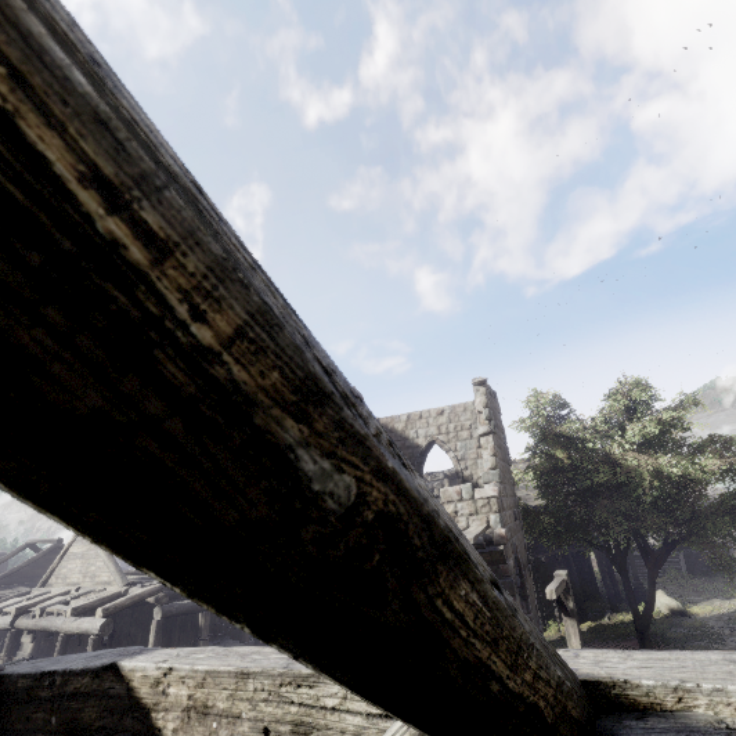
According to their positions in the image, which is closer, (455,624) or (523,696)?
(455,624)

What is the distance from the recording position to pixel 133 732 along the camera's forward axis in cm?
275

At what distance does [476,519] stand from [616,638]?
14370 mm

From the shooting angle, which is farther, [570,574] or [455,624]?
[570,574]

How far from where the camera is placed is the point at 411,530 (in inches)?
28.4

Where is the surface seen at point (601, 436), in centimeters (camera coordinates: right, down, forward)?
(1003, 295, 1845)

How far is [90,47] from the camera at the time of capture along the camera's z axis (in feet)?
1.59

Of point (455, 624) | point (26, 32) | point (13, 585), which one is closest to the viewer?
point (26, 32)

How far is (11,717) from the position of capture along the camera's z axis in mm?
3439

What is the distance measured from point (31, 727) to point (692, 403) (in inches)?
894

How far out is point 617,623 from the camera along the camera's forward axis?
22770mm

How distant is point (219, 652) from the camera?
286 cm

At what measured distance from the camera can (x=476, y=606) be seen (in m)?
0.87

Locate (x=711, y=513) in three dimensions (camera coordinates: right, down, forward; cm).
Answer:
(1270, 539, 1564)

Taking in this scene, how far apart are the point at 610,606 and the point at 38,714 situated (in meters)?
29.4

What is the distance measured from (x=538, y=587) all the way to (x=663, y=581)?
46.3 ft

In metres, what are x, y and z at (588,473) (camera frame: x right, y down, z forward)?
(8.87, 4.25, 17.23)

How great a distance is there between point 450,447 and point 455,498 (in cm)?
611

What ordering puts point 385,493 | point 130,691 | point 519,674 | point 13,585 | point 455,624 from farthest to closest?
1. point 13,585
2. point 130,691
3. point 519,674
4. point 455,624
5. point 385,493

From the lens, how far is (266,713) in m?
2.33

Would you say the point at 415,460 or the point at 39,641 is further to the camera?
the point at 39,641

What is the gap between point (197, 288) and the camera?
47 cm

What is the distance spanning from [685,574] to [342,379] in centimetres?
4264
